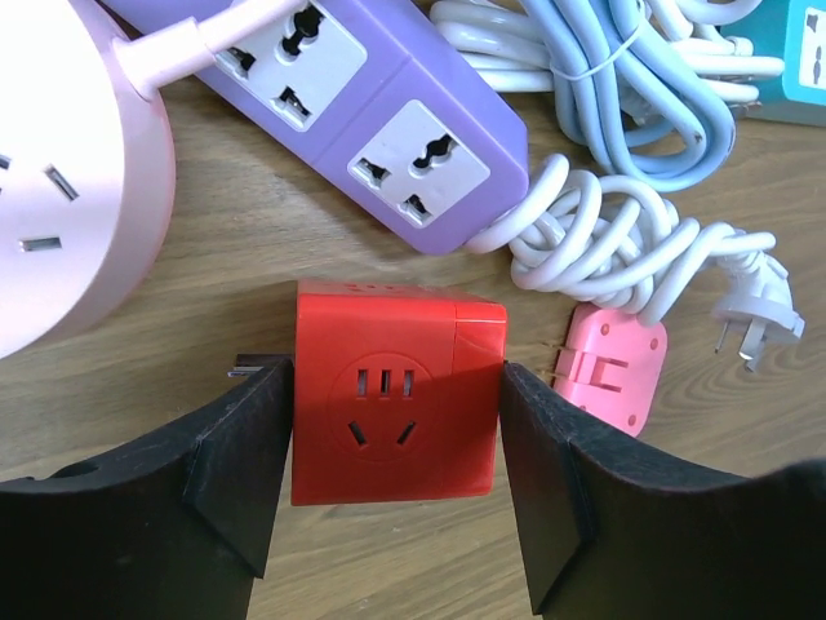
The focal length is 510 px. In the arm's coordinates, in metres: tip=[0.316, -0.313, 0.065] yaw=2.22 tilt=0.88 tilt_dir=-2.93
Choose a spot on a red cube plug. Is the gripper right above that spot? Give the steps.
Red cube plug: pixel (400, 362)
Where the gripper would land: (396, 372)
Gap right in the image ≈ -0.007 m
Gap up in the image ≈ 0.007 m
Image right, in the arm's axes = (cos(yaw), sin(yaw)) = (cos(2.22), sin(2.22)) = (-0.605, 0.797)
Image up, in the arm's axes = (-sin(yaw), cos(yaw)) = (-0.797, -0.605)
Move = gap right * image right + gap up * image up = -0.007 * (-0.605, 0.797) + 0.007 * (-0.797, -0.605) = (-0.001, -0.010) m
Target = tip + move = (0.316, -0.313) + (-0.001, -0.010) = (0.315, -0.323) m
Length of the move = sqrt((-0.001)^2 + (-0.010)^2) = 0.010 m
Lined up (within 0.02 m)? 0.010 < 0.02, so yes
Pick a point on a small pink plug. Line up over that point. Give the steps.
Small pink plug: pixel (609, 364)
Where the gripper would land: (396, 372)
Gap right in the image ≈ 0.127 m
Gap up in the image ≈ -0.018 m
Image right, in the arm's axes = (cos(yaw), sin(yaw)) = (cos(2.22), sin(2.22)) = (-0.605, 0.797)
Image up, in the arm's axes = (-sin(yaw), cos(yaw)) = (-0.797, -0.605)
Move = gap right * image right + gap up * image up = 0.127 * (-0.605, 0.797) + (-0.018) * (-0.797, -0.605) = (-0.062, 0.112) m
Target = tip + move = (0.316, -0.313) + (-0.062, 0.112) = (0.254, -0.201) m
Length of the move = sqrt((-0.062)^2 + 0.112^2) = 0.128 m
Lined up already (within 0.02 m)? 0.128 >= 0.02, so no
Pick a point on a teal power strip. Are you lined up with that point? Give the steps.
Teal power strip: pixel (784, 29)
Where the gripper would land: (396, 372)
Gap right in the image ≈ 0.197 m
Gap up in the image ≈ 0.135 m
Image right, in the arm's axes = (cos(yaw), sin(yaw)) = (cos(2.22), sin(2.22)) = (-0.605, 0.797)
Image up, in the arm's axes = (-sin(yaw), cos(yaw)) = (-0.797, -0.605)
Move = gap right * image right + gap up * image up = 0.197 * (-0.605, 0.797) + 0.135 * (-0.797, -0.605) = (-0.227, 0.075) m
Target = tip + move = (0.316, -0.313) + (-0.227, 0.075) = (0.089, -0.238) m
Length of the move = sqrt((-0.227)^2 + 0.075^2) = 0.239 m
Lined up (within 0.02 m)? 0.239 >= 0.02, so no
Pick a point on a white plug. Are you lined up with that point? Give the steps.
White plug: pixel (758, 306)
Where the gripper would land: (396, 372)
Gap right in the image ≈ 0.159 m
Gap up in the image ≈ 0.012 m
Image right, in the arm's axes = (cos(yaw), sin(yaw)) = (cos(2.22), sin(2.22)) = (-0.605, 0.797)
Image up, in the arm's axes = (-sin(yaw), cos(yaw)) = (-0.797, -0.605)
Move = gap right * image right + gap up * image up = 0.159 * (-0.605, 0.797) + 0.012 * (-0.797, -0.605) = (-0.106, 0.119) m
Target = tip + move = (0.316, -0.313) + (-0.106, 0.119) = (0.210, -0.194) m
Length of the move = sqrt((-0.106)^2 + 0.119^2) = 0.159 m
Lined up (within 0.02 m)? 0.159 >= 0.02, so no
